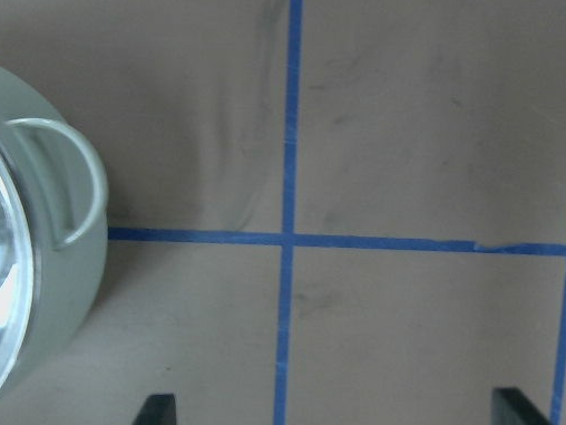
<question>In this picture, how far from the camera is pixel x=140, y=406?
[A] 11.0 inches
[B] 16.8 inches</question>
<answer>B</answer>
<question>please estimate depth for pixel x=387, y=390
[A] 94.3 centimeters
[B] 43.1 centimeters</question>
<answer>B</answer>
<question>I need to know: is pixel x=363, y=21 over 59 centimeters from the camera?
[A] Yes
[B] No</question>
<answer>B</answer>
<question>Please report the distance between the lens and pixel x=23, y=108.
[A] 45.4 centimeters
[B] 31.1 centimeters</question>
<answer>B</answer>
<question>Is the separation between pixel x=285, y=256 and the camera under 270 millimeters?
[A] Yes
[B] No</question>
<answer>B</answer>
